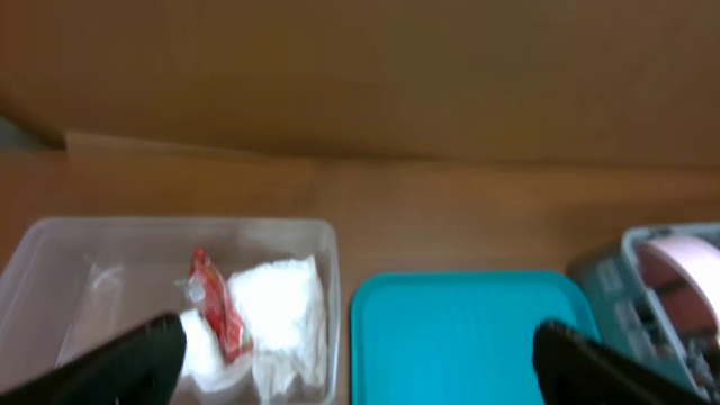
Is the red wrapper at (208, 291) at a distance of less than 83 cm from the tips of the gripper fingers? yes
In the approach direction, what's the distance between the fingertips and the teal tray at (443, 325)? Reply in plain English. The axial distance from the jaws to the teal tray at (443, 325) is 10.5 in.
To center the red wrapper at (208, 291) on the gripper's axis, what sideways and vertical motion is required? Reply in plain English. The in-plane displacement from the gripper axis to the red wrapper at (208, 291) amounts to 6.9 in left and 8.0 in down.
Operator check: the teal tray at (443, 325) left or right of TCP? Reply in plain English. To reach the teal tray at (443, 325), the hand has to go right.
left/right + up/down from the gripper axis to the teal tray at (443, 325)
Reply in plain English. The alignment correction needed for the teal tray at (443, 325) in the gripper's frame is 4.0 in right and 10.3 in down.
